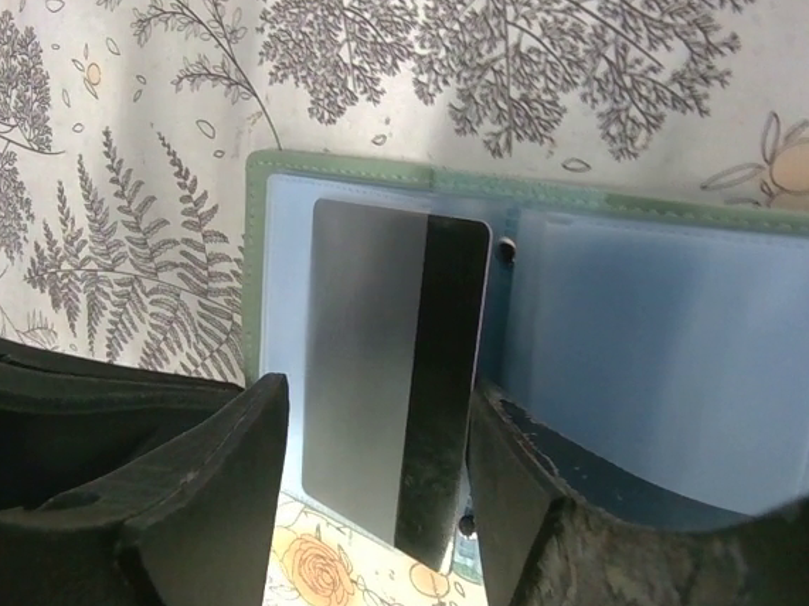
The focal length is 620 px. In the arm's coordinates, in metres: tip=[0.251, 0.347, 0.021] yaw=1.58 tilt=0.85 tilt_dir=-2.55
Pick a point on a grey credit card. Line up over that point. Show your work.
Grey credit card: at (367, 336)
Spot straight below the gripper: (388, 383)
Offset right in the picture: about -0.007 m
Offset up in the picture: about 0.011 m
Picture right, in the arm's axes = (cos(yaw), sin(yaw)) = (cos(1.58), sin(1.58)) = (-0.009, 1.000)
Picture up, in the arm's axes = (-sin(yaw), cos(yaw)) = (-1.000, -0.009)
Move = offset right * picture right + offset up * picture up = -0.007 * (-0.009, 1.000) + 0.011 * (-1.000, -0.009) = (-0.011, -0.007) m
Goal = tip + move = (0.251, 0.347) + (-0.011, -0.007) = (0.240, 0.340) m
Length of the move = sqrt((-0.011)^2 + (-0.007)^2) = 0.013 m
Lined up before moving (within 0.02 m)? 0.013 < 0.02, so yes
